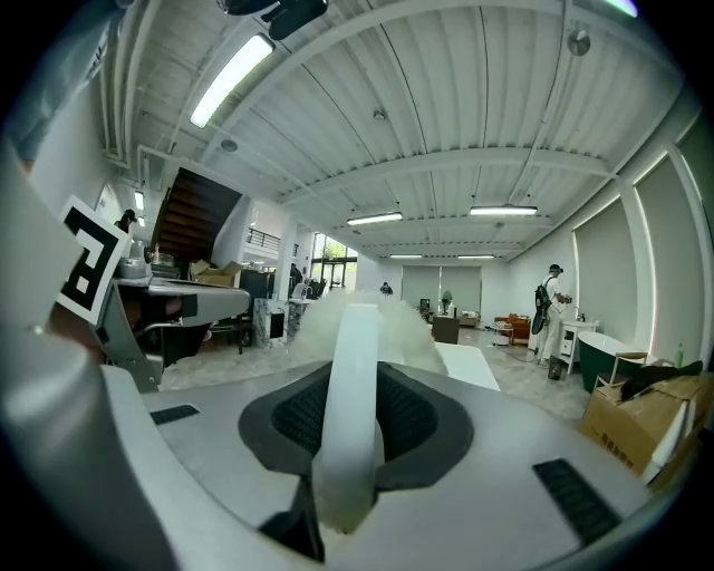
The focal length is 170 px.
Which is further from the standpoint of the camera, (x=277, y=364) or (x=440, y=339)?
(x=440, y=339)

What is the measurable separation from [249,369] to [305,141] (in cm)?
295.9

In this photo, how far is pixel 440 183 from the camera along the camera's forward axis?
2354 mm

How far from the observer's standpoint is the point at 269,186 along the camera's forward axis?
2.77 meters

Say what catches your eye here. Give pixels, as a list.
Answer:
- white handle (353, 390)
- person (553, 312)

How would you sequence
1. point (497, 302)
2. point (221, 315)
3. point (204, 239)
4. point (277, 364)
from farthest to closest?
point (497, 302) → point (204, 239) → point (277, 364) → point (221, 315)

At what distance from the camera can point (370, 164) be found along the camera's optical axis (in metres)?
2.17

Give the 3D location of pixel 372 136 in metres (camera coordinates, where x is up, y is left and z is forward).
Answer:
(1.726, -0.160, 1.675)

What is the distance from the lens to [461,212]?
307.1 centimetres

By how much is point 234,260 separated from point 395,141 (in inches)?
127.26

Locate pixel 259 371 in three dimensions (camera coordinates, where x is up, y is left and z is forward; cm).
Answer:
(-110.7, 119.3, 171.5)

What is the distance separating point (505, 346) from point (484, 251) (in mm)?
2791

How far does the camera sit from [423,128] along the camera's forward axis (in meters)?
1.45

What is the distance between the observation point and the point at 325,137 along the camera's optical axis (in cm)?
172.6

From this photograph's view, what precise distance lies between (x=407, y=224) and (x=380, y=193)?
4.048 feet

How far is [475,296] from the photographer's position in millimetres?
5144

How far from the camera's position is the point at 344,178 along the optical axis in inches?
94.02

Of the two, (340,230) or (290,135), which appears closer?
(290,135)
